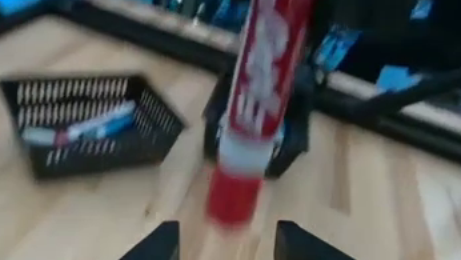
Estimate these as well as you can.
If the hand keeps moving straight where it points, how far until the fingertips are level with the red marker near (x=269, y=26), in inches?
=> About 1.1 inches.
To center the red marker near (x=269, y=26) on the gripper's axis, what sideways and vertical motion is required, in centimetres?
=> 1.1 centimetres to the right; 5.2 centimetres up.
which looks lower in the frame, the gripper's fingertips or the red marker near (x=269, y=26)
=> The gripper's fingertips.
